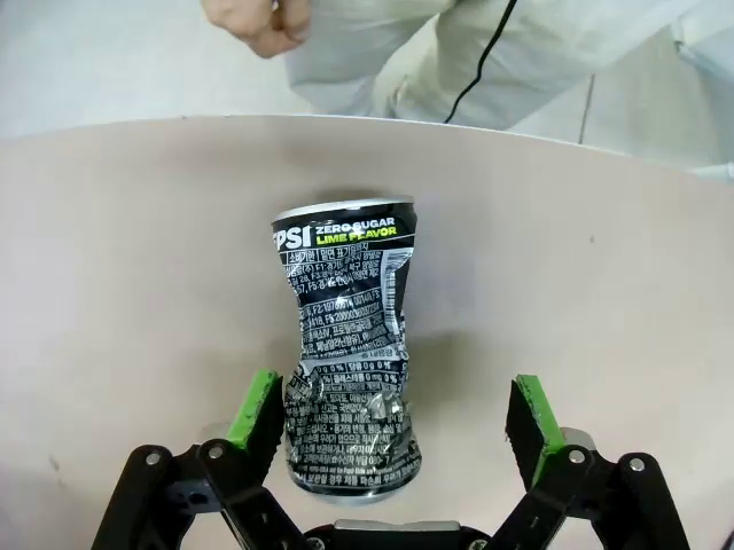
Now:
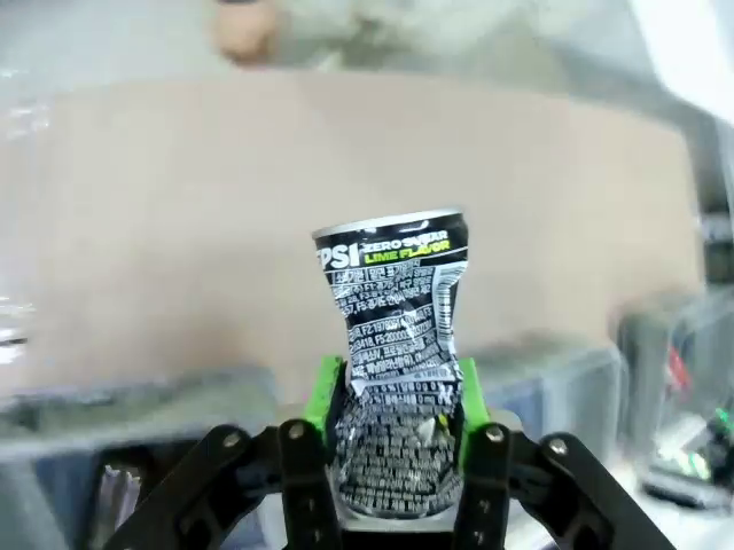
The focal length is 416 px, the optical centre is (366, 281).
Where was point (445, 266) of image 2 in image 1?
moved
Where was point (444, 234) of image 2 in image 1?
moved
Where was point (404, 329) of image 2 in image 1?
moved
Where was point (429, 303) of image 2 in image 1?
moved
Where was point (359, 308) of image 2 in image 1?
moved
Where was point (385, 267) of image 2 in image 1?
moved
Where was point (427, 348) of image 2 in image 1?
moved
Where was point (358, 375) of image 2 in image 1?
moved
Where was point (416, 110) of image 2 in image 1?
[587, 243]
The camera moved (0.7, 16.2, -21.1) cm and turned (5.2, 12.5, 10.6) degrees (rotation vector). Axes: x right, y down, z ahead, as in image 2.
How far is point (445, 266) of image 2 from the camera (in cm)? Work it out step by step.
Match in image 1: it moved, so can't triangulate
Estimated depth ≈ 12.8 cm
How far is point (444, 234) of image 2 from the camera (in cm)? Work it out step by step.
Match in image 1: it moved, so can't triangulate
Estimated depth ≈ 12.6 cm
